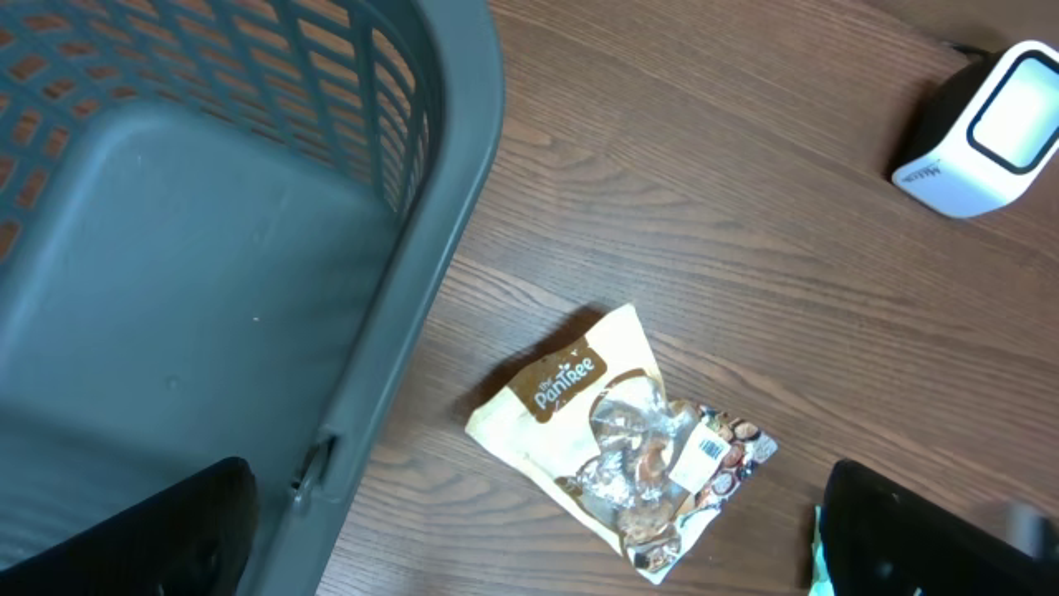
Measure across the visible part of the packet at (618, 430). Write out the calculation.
Real size ≈ 19.4 cm
Edges: (540, 360), (714, 516)
Size in pixels = sqrt((714 - 540)^2 + (516 - 360)^2) = 234 px
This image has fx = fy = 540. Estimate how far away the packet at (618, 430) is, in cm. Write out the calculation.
Depth = focal length * real size / size in pixels = 540 * 19.4 / 234 = 44.8 cm
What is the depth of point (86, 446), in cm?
37.1
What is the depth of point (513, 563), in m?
0.43
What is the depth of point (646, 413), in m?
0.42
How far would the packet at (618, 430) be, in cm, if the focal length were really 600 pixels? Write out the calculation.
Depth = focal length * real size / size in pixels = 600 * 19.4 / 234 = 49.7 cm
